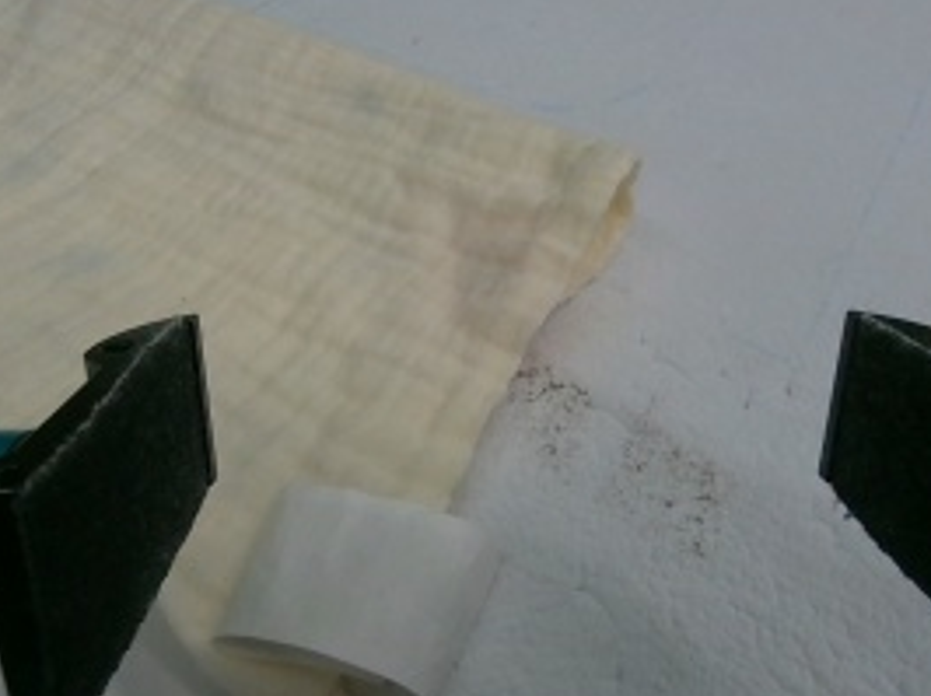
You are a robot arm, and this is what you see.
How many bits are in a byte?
Eight bits

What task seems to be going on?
The gripper seems to be getting ready to pick up or move a piece of fabric.

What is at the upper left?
It is a pale yellow, crinkled cloth with faint bluish patches.

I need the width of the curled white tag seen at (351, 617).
3.8 centimetres

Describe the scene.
A pale yellow crinkled cloth lies over a white surface, with a curled white tag near the bottom. Dark specks are scattered on the white area to the right of the cloth. Two black gripper fingers reach in from the left and right sides.

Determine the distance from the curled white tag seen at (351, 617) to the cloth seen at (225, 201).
11.7 centimetres

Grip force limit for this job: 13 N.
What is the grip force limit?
The grip force limit is 13 N.

